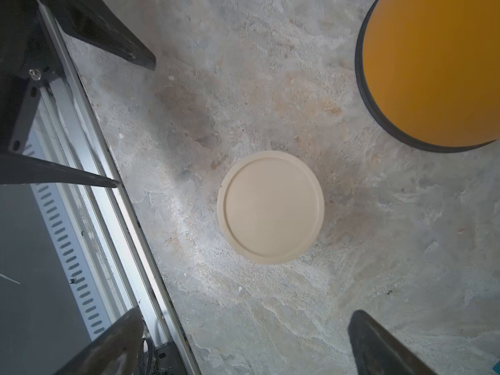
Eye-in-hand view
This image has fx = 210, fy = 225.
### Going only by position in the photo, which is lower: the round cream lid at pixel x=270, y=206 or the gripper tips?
the gripper tips

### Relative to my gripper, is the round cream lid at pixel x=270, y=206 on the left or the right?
right

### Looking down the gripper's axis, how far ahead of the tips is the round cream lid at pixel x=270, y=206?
78 millimetres

